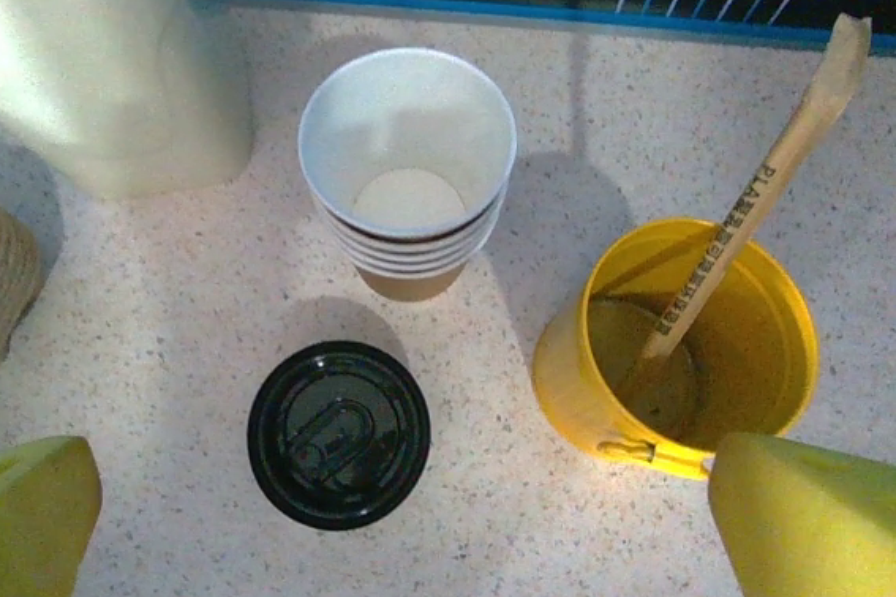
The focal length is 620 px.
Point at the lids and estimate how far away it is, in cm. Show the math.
Location: (338, 433)
Opposite edges: (338, 340), (338, 529)
Size in the image = 529 - 340 = 189 px
Real size ≈ 9.0 cm
Distance = focal length · real size / size in the image = 620 · 9.0 / 189 = 29.5 cm
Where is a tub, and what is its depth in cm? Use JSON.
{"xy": [563, 365], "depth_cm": 28.4}
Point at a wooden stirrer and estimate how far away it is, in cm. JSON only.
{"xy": [778, 177], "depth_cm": 23.5}
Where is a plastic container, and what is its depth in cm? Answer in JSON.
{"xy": [60, 29], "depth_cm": 25.4}
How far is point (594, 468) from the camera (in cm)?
33.1
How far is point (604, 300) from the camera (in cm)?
35.9
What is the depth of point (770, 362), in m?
0.265
